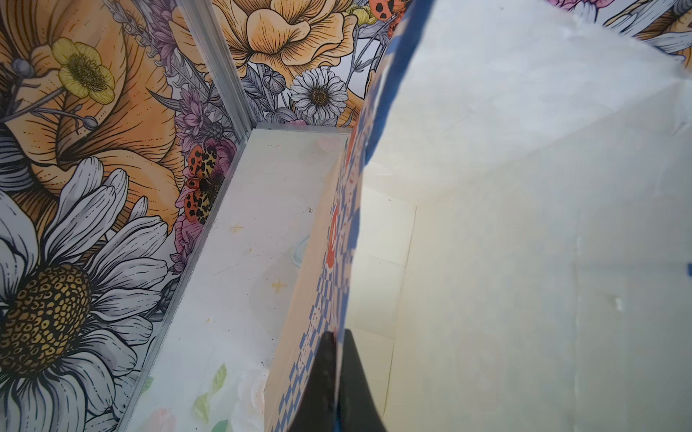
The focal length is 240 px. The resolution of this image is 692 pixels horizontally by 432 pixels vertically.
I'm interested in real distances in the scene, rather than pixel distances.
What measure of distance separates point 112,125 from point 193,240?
9.14 inches

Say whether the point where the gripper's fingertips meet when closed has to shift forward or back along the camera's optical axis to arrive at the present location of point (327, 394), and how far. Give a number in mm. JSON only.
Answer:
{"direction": "back", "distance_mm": 29}

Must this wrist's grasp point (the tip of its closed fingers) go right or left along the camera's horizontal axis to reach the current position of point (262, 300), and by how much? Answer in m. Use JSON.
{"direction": "left", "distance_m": 0.117}

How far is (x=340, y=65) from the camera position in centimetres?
47.9

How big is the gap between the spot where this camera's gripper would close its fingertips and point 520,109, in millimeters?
161

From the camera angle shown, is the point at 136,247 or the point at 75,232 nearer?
the point at 75,232

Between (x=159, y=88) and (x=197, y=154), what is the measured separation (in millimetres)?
124

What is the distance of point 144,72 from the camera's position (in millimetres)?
345

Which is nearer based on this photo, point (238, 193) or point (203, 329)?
point (203, 329)

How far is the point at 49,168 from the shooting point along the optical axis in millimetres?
251

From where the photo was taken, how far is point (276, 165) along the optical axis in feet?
1.72

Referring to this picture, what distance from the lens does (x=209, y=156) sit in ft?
1.67

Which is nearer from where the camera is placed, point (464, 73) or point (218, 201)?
point (464, 73)

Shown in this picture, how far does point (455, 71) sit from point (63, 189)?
1.278 ft

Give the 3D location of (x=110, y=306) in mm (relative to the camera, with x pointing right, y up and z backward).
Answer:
(-305, -125, -328)

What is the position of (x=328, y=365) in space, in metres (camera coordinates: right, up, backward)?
(-0.003, -0.045, -0.075)

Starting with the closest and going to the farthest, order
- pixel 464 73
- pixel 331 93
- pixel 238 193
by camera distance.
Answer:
1. pixel 464 73
2. pixel 238 193
3. pixel 331 93

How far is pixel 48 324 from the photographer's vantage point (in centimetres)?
26.3

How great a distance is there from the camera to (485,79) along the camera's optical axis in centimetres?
13.2

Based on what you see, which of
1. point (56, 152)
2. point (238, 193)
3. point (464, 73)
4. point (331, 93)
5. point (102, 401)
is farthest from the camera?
point (331, 93)

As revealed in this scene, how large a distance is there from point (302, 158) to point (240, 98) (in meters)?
0.20

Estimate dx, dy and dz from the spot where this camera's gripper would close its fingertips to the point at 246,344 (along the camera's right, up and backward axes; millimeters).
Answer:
(-132, -136, -261)

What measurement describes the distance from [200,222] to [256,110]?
11.11 inches

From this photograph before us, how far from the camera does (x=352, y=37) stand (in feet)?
1.43

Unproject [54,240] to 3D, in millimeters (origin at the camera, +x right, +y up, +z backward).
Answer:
(-304, -33, -262)

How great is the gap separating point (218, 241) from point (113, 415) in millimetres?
261

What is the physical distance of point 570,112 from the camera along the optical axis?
0.451 ft
